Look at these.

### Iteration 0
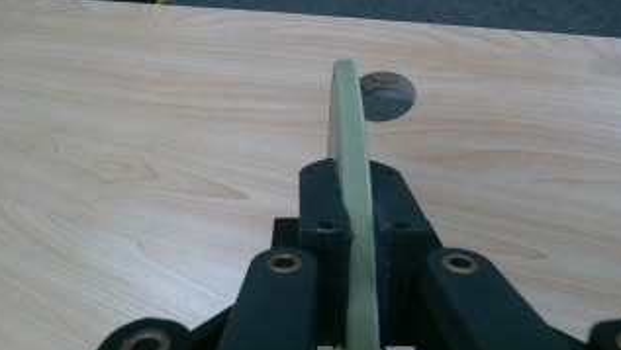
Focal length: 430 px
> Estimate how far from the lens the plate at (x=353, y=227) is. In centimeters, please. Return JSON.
{"estimate_cm": 8.5}
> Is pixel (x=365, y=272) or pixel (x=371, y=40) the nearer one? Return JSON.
{"estimate": "pixel (x=365, y=272)"}

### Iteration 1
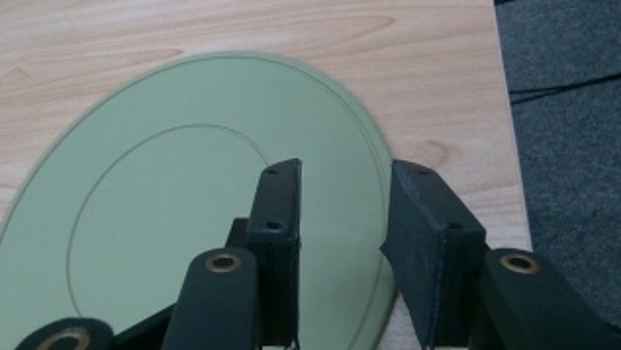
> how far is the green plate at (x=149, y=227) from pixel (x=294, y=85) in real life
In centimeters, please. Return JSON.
{"estimate_cm": 7.6}
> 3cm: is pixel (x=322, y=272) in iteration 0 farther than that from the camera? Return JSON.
{"estimate": true}
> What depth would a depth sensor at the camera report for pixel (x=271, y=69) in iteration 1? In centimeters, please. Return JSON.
{"estimate_cm": 17.2}
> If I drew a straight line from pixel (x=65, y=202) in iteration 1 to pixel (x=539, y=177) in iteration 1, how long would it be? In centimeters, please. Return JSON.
{"estimate_cm": 75.3}
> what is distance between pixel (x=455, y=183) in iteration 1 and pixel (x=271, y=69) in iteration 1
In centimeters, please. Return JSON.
{"estimate_cm": 8.5}
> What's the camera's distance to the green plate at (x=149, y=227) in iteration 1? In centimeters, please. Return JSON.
{"estimate_cm": 15.2}
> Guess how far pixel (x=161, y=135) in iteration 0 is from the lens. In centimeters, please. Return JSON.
{"estimate_cm": 32.1}
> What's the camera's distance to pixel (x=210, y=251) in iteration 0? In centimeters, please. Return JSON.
{"estimate_cm": 25.9}
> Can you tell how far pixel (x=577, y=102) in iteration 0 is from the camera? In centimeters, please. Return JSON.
{"estimate_cm": 27.3}
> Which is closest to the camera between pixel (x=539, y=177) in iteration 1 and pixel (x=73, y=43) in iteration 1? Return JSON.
{"estimate": "pixel (x=73, y=43) in iteration 1"}
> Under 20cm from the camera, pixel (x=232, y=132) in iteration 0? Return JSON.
{"estimate": false}
